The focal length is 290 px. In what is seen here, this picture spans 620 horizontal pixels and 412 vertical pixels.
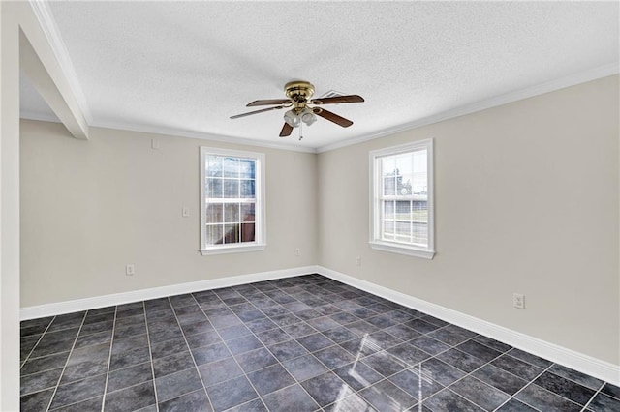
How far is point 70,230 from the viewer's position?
3572 mm

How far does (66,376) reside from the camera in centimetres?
223

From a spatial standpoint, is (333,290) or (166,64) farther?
(333,290)

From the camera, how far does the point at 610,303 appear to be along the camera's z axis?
7.22 feet

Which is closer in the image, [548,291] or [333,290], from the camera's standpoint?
[548,291]

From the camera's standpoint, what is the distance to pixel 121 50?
6.63 feet

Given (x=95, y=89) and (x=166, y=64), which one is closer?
(x=166, y=64)

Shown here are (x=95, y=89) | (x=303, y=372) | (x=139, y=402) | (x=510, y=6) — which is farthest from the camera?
(x=95, y=89)

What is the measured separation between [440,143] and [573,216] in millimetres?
1459

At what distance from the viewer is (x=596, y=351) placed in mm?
2260

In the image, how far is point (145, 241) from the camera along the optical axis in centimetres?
401

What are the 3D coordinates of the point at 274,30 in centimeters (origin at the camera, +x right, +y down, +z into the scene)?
(-22, -108, 179)

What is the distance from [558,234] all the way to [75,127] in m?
4.77

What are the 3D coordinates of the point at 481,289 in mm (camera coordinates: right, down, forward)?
(1770, 863, 3010)

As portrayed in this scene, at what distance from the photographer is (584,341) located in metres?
2.32

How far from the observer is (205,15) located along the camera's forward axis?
1.65 metres

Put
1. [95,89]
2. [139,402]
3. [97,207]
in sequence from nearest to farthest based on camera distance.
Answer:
[139,402], [95,89], [97,207]

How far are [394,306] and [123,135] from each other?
166 inches

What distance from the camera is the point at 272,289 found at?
14.7 feet

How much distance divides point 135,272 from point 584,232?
4.87 m

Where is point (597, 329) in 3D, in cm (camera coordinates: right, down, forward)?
(222, 96, 226)

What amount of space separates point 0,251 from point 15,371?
1.85ft

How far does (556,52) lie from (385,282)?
3.08m
